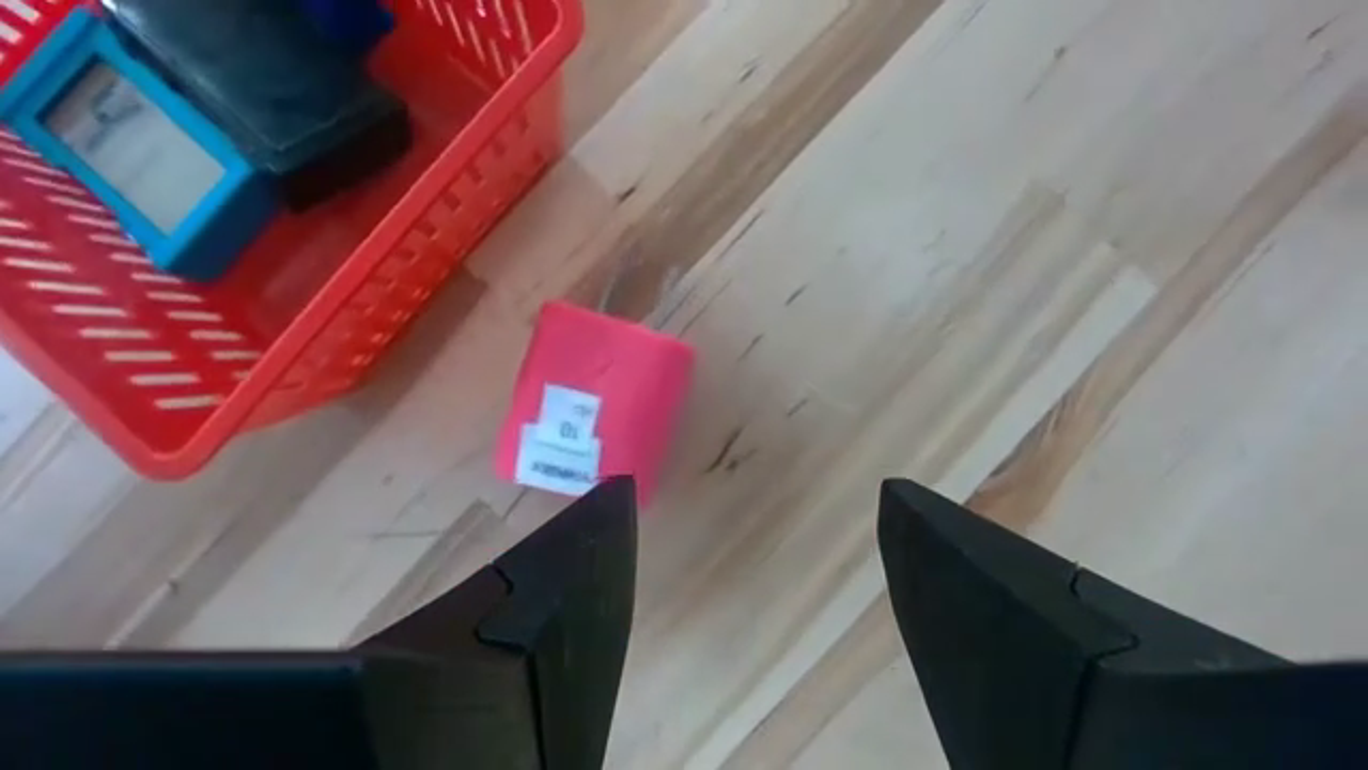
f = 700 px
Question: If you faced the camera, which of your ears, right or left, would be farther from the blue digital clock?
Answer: left

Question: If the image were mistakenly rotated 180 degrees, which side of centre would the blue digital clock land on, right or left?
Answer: right

